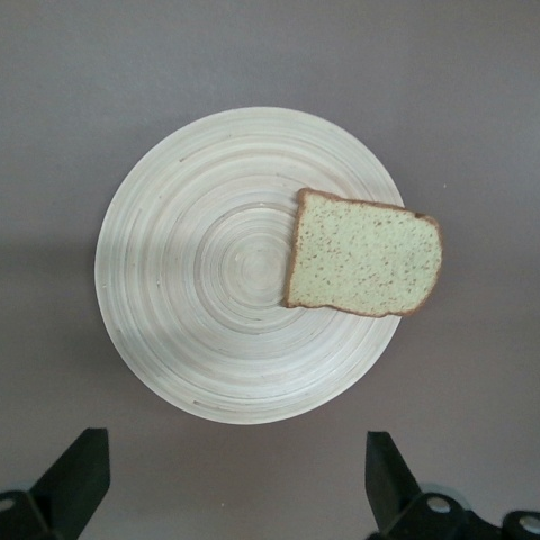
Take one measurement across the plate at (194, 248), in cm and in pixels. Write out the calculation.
True size ≈ 29.6 cm
Edges: (243, 423), (252, 109)
Size in pixels = √((252 - 243)² + (423 - 109)²) = 314 px
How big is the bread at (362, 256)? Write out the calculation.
True size ≈ 14.0 cm
Edges: (294, 247), (440, 267)
Size in pixels = √((440 - 294)² + (267 - 247)²) = 147 px
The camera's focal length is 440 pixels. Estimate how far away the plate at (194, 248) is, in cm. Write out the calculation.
Depth = focal length · true size / size in pixels = 440 · 29.6 / 314 = 41.5 cm
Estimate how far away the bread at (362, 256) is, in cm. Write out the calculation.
Depth = focal length · true size / size in pixels = 440 · 14.0 / 147 = 41.9 cm
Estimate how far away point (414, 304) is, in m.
0.42
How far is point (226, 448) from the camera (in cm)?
47.9
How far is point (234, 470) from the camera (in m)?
0.49
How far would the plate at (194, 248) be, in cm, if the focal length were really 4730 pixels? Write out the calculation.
Depth = focal length · true size / size in pixels = 4730 · 29.6 / 314 = 445.9 cm
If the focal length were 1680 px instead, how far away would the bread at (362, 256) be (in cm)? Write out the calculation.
Depth = focal length · true size / size in pixels = 1680 · 14.0 / 147 = 160.0 cm
